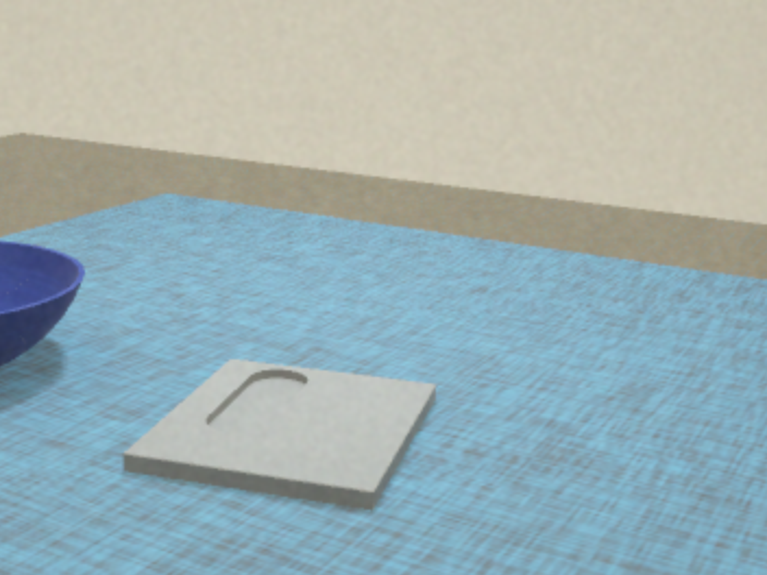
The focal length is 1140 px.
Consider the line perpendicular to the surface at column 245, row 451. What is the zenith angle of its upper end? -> 0 deg
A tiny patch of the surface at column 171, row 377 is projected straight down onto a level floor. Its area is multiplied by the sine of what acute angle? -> 90 deg
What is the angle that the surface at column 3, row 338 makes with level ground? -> 55 deg
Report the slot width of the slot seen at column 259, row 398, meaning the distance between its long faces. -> 0.03 metres
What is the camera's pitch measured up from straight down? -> 74 deg
